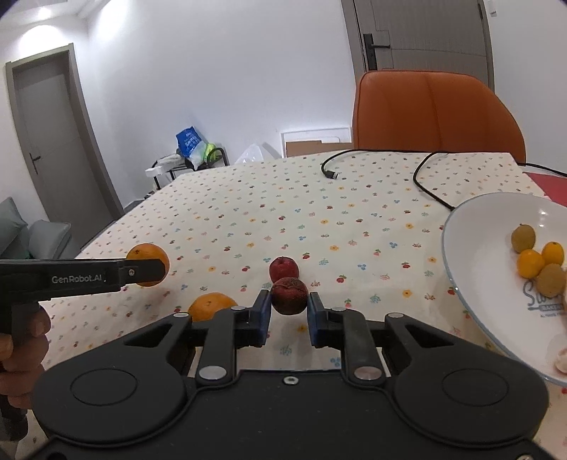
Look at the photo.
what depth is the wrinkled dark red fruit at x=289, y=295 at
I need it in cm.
13.0
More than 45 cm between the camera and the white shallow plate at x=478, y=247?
No
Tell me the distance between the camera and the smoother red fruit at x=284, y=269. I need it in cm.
20.8
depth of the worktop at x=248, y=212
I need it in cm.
33.8
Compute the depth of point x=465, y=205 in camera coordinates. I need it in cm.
19.3
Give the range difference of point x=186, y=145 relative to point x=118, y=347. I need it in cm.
165.7
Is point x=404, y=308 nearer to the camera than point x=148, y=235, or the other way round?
point x=404, y=308
